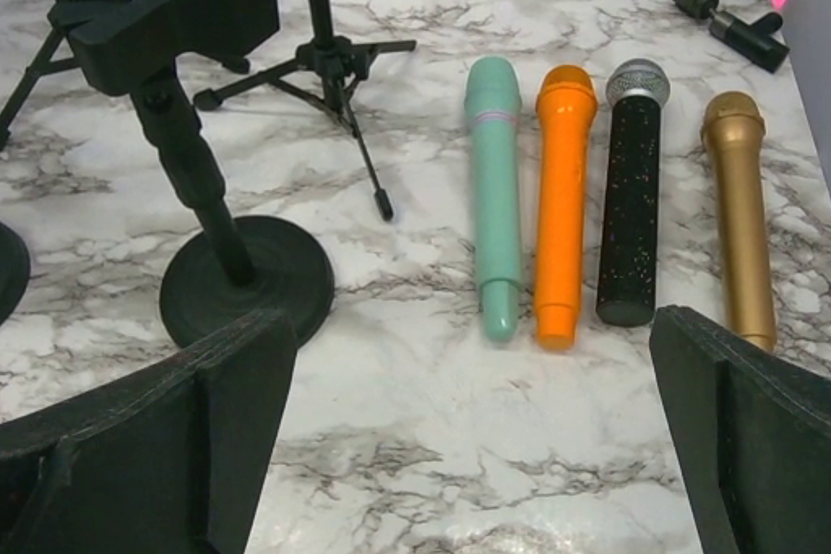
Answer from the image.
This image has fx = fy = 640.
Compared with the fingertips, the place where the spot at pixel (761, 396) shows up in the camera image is lower.
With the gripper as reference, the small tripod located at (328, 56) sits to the left.
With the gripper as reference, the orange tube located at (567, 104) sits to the right.
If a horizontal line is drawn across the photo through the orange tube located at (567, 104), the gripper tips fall below it.
